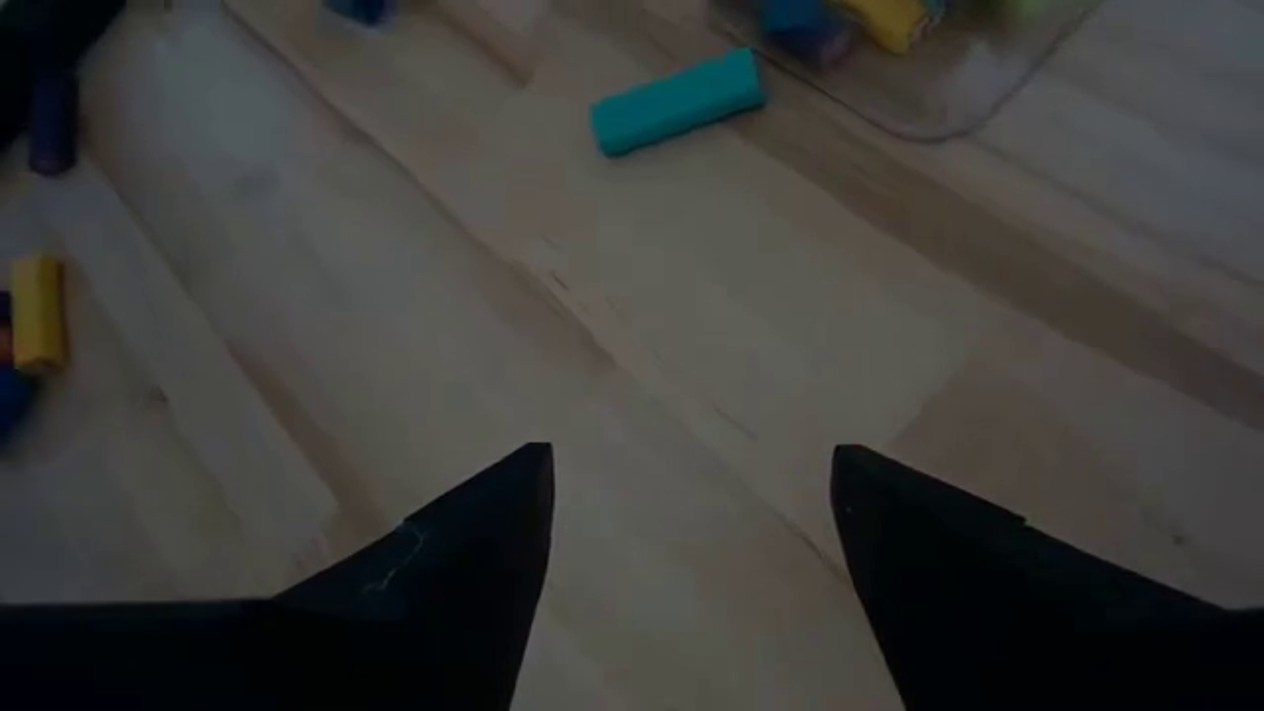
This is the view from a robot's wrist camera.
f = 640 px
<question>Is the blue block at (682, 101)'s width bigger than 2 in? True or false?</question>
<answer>False.</answer>
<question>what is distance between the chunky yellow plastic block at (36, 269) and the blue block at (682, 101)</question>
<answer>16.3 in.</answer>
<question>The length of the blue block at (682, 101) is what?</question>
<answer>3.0 in.</answer>
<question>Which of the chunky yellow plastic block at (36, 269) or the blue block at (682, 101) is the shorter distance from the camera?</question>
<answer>The blue block.</answer>
